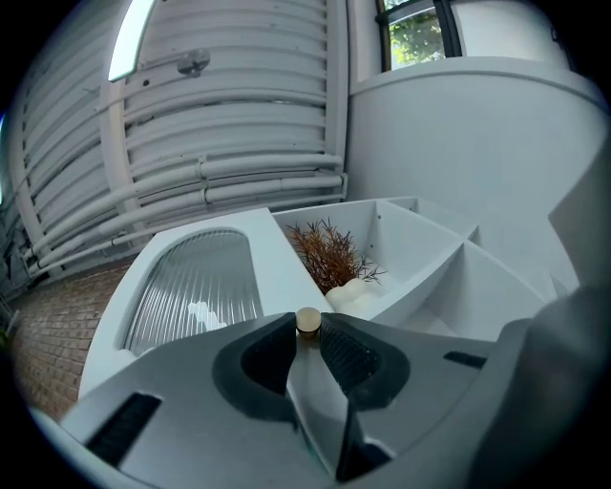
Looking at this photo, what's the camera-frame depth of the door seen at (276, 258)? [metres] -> 0.182
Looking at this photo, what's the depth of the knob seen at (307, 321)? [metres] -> 0.100
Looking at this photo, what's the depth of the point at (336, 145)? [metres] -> 1.130
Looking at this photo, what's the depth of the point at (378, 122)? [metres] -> 0.806
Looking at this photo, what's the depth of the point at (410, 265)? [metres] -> 0.411
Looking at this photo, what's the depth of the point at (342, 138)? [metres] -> 1.107
